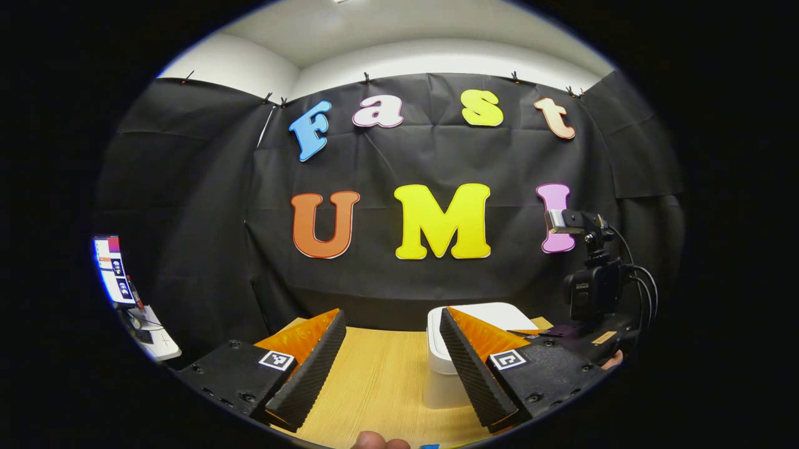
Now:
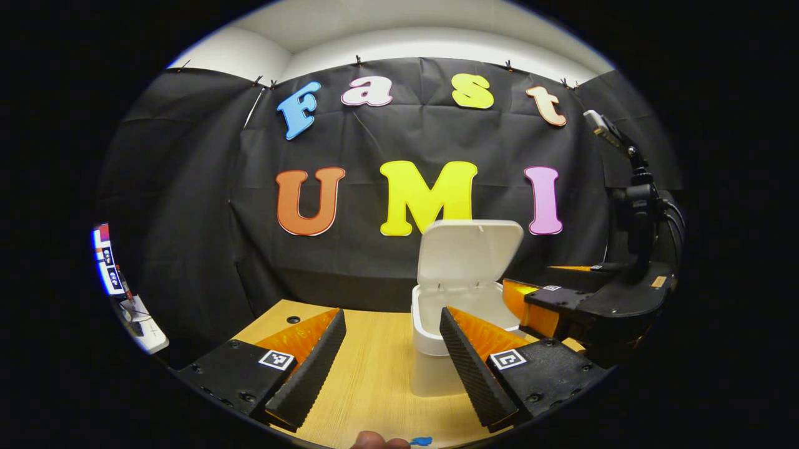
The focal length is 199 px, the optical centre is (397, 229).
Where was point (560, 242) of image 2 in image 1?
[572, 260]
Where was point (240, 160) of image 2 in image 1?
[253, 181]
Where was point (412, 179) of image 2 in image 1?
[426, 203]
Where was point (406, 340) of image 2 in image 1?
[420, 358]
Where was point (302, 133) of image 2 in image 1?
[315, 155]
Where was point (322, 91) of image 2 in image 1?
[333, 111]
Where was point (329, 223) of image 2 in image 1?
[344, 247]
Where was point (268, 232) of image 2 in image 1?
[284, 254]
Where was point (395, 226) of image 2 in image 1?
[410, 250]
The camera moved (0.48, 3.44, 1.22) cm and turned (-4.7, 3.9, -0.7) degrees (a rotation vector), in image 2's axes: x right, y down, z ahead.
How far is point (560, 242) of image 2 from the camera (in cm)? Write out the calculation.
Same point in image 1: (572, 260)
Lens distortion: too large to triangulate
Estimated depth ≈ 57.8 cm
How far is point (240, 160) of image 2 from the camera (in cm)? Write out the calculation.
Same point in image 1: (253, 181)
Lens distortion: too large to triangulate
Estimated depth ≈ 62.6 cm
